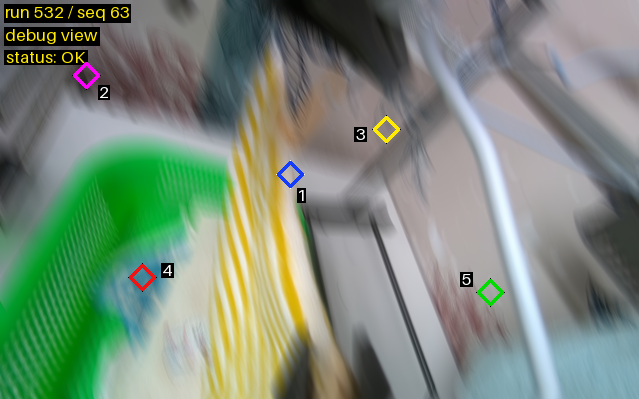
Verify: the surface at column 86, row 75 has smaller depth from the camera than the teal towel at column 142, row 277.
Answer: no
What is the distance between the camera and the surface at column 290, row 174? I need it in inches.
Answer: 7 inches
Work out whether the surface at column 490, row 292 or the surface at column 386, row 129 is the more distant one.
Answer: the surface at column 386, row 129
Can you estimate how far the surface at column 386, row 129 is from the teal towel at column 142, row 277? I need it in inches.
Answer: 25 inches
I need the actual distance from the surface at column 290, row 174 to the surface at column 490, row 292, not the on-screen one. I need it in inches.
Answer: 23 inches
